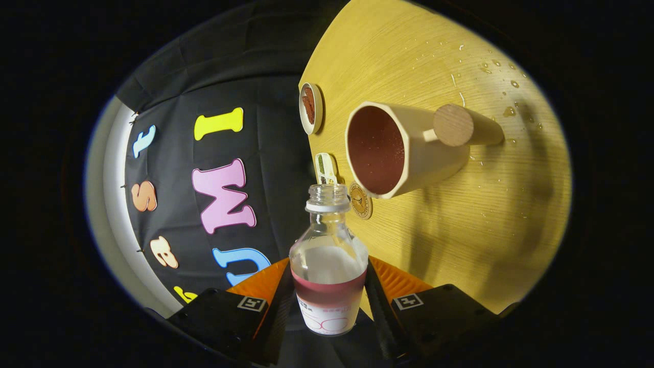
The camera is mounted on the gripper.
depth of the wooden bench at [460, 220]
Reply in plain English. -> From the viewpoint of this photo, the wooden bench at [460, 220] is 16.0 centimetres away.
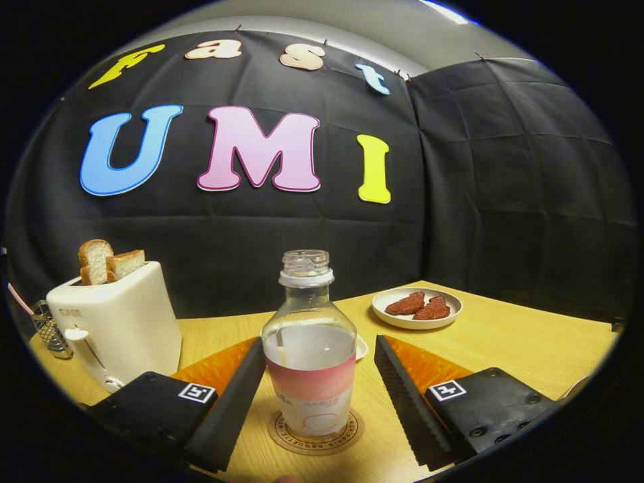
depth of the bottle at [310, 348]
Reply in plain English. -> From the viewpoint of this photo, the bottle at [310, 348] is 10.7 centimetres away.
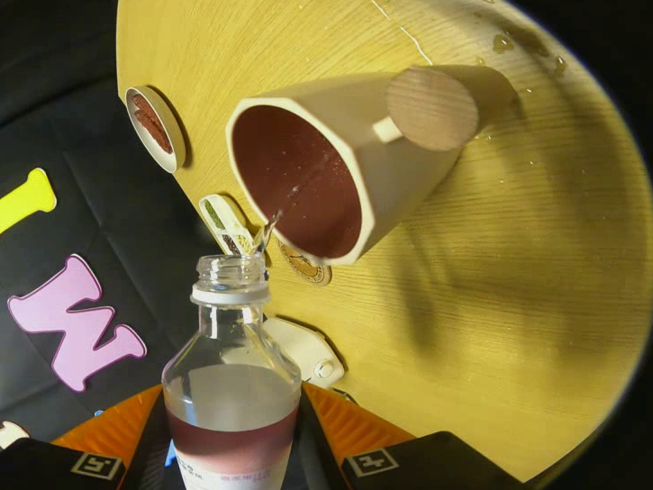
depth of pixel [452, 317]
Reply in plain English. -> From the viewpoint of this photo, pixel [452, 317] is 24.9 centimetres away.
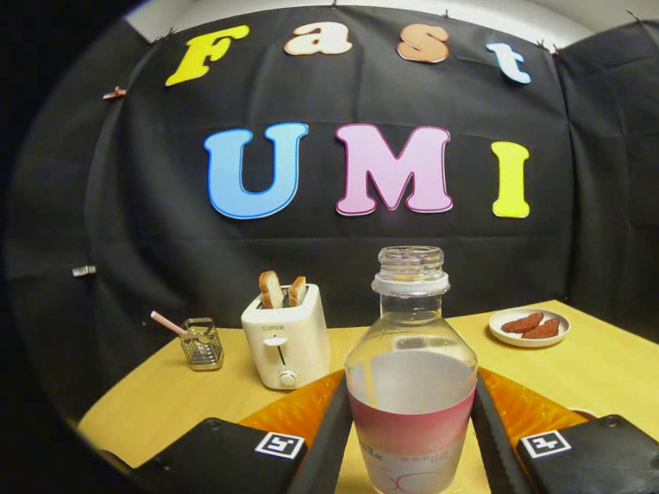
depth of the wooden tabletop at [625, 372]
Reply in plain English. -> From the viewpoint of this photo, the wooden tabletop at [625, 372] is 23.3 centimetres away.
